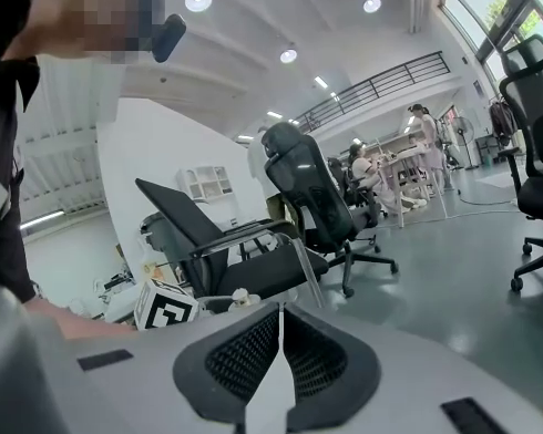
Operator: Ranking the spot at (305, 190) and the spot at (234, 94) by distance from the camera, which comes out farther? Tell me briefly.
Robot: The spot at (234, 94) is the farther one.
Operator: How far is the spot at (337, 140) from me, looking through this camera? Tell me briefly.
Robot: Depth: 5.62 meters.
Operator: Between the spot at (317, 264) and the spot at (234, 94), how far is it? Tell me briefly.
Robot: My estimate is 7.90 meters.
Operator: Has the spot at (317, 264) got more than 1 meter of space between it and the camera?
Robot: No.
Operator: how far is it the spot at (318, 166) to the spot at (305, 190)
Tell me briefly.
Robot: Estimated: 0.18 meters.
